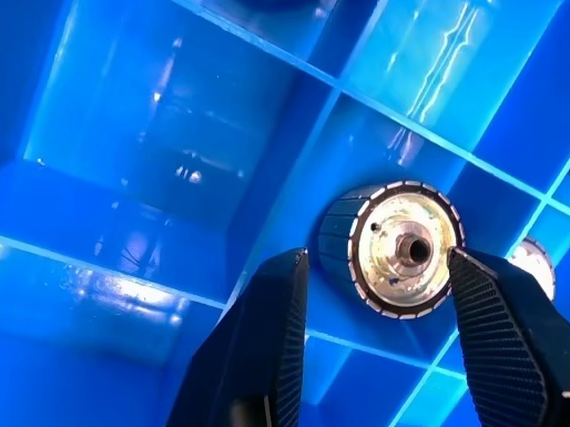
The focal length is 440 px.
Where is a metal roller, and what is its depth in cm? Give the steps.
Location: (390, 250)
Opposite edges: (370, 306), (403, 180)
Size in pixels = sqrt((403 - 370)**2 + (306 - 180)**2) = 130 px
True size ~ 3.7 cm
Distance from the camera = focal length * true size / size in pixels = 440 * 3.7 / 130 = 12.5 cm
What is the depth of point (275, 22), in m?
0.115
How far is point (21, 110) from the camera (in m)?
0.104
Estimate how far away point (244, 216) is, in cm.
12.1
